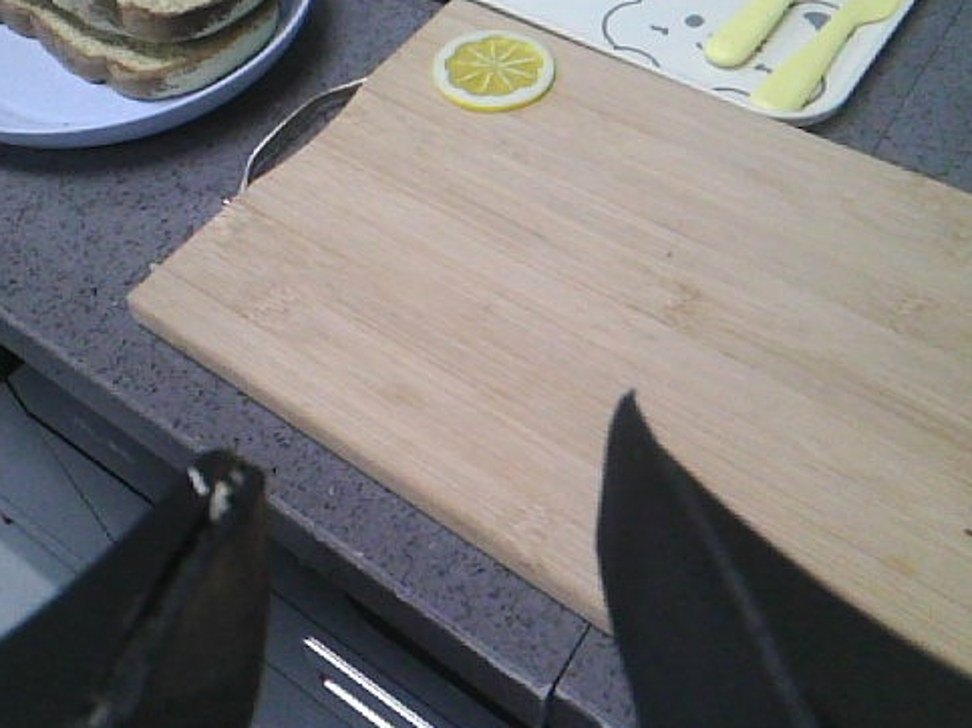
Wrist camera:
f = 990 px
[request] how far left-right is the wooden cutting board seen at (x=445, y=288) relative to the hand
I need it in cm. Return JSON. Count left as positive.
[reply] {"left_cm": -1.1}
[request] gripper pushed 10 centimetres where it points... still short of the wooden cutting board seen at (x=445, y=288)? Return JSON.
[reply] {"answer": true}
